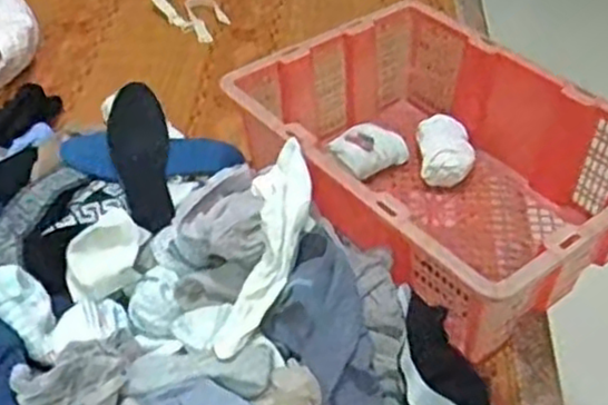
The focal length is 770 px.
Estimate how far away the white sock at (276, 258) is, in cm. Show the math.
Edges: (292, 136), (239, 350)
True size ≈ 22.6 cm
Size in pixels = √((292 − 239)² + (350 − 136)²) = 220 px
Distance from the camera = focal length × true size / size in pixels = 770 × 22.6 / 220 = 79.1 cm
